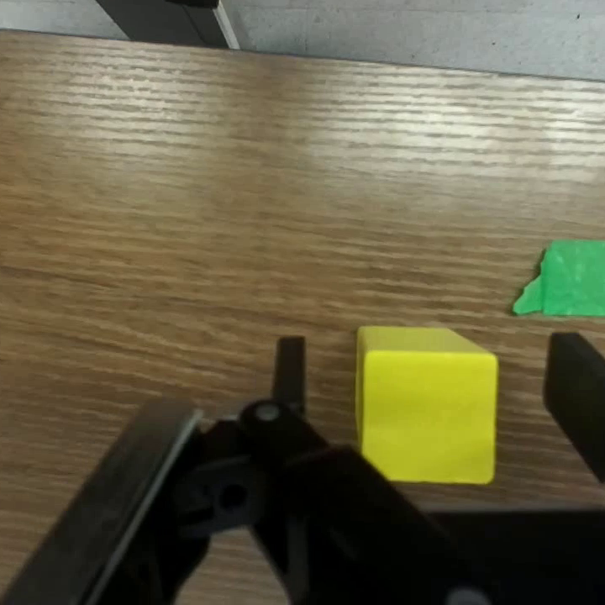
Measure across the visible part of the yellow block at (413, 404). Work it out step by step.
Real size: about 3.5 cm
Edges: (355, 403), (497, 407)
Size in the image = sqrt((497 - 355)^2 + (407 - 403)^2) = 142 px
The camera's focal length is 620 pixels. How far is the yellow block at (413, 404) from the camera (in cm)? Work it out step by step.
Distance from the camera = focal length * real size / size in the image = 620 * 3.5 / 142 = 15.3 cm
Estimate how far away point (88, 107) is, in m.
0.203
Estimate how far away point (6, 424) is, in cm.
21.2
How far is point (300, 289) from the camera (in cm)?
20.5
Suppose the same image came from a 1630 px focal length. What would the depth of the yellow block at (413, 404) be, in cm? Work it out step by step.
Distance from the camera = focal length * real size / size in the image = 1630 * 3.5 / 142 = 40.2 cm
